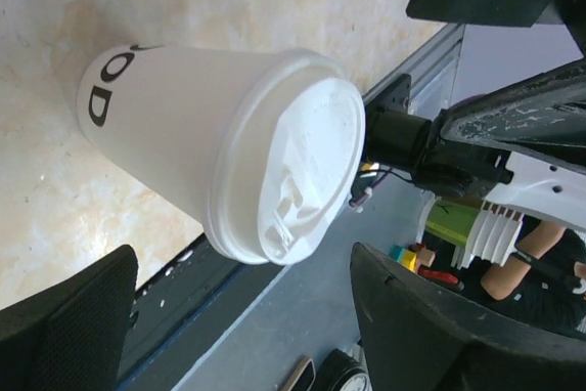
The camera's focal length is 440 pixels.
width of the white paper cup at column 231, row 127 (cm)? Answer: 8.1
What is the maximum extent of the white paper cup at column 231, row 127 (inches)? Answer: 4.8
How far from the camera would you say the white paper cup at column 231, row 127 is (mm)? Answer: 152
